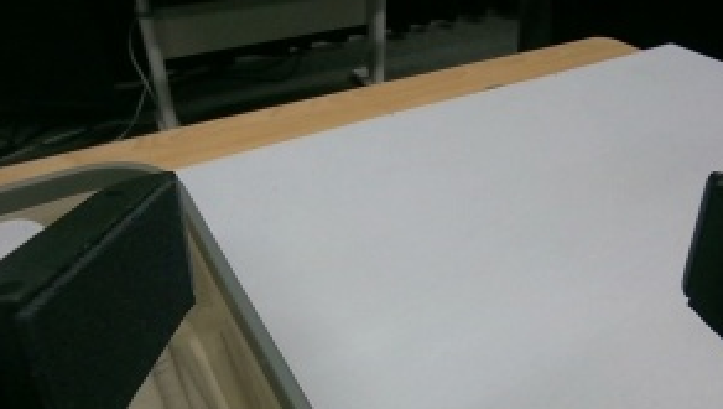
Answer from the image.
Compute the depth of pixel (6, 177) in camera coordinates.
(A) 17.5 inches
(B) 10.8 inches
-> (A)
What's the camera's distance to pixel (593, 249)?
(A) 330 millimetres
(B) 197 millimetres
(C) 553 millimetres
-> (A)
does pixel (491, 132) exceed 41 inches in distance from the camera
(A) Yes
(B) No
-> (B)
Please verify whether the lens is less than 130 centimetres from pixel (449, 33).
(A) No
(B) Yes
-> (A)
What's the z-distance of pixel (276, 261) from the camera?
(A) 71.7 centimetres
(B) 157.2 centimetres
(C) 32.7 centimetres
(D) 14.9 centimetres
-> (C)
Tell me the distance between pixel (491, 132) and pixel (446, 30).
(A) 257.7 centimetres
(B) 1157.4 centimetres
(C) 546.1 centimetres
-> (A)
